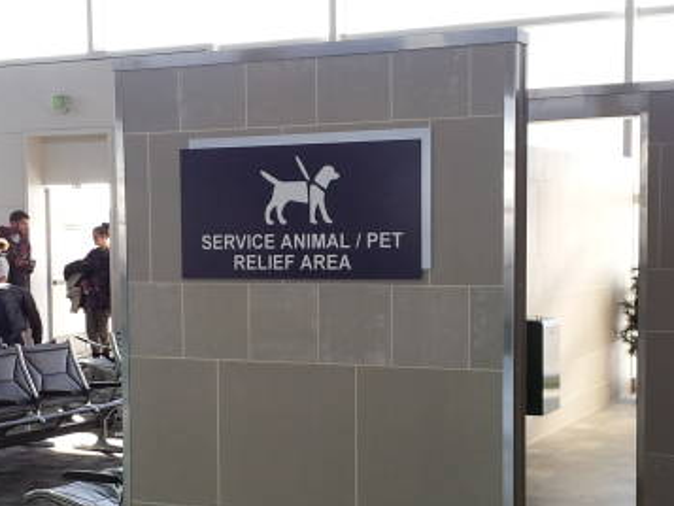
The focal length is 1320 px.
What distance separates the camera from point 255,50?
5177mm

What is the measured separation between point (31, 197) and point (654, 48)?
25.4ft

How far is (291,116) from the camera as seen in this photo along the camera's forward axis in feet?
17.1

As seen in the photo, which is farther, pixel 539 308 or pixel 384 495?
pixel 539 308

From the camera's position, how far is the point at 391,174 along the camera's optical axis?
4.99 meters

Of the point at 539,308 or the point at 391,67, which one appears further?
the point at 539,308

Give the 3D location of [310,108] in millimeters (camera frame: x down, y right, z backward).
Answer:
(-558, -104, -5170)

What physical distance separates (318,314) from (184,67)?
114 cm

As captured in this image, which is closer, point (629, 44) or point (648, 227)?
point (648, 227)

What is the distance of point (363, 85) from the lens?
5068mm

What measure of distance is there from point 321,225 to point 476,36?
3.04 ft

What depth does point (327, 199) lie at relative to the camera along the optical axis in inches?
202

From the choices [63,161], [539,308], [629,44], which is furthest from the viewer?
[63,161]

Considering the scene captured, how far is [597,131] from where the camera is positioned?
1414 centimetres

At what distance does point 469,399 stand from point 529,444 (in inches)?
232

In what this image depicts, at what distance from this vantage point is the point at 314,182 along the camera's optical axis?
516 centimetres

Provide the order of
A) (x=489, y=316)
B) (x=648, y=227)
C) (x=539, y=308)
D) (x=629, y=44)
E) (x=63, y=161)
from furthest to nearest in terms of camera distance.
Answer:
(x=63, y=161) > (x=629, y=44) > (x=539, y=308) > (x=648, y=227) > (x=489, y=316)

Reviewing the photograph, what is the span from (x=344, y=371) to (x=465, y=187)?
846 millimetres

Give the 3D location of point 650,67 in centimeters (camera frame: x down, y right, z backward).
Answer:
(-180, 305, -1313)

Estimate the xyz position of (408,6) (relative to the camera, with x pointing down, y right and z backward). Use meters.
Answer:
(-2.62, 0.76, -14.31)

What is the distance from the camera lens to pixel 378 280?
5.02m

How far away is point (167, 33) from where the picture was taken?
15745mm

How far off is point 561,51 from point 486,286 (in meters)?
8.99
